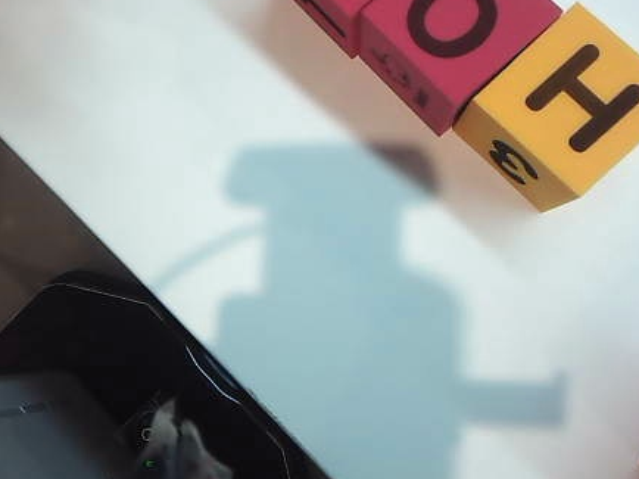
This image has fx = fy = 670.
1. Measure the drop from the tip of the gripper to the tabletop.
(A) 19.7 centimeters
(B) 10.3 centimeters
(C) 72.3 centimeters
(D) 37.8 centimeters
A
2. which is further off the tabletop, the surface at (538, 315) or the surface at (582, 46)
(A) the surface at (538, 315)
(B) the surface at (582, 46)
B
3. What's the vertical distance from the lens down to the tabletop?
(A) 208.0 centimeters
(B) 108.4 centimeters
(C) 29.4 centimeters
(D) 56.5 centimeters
C
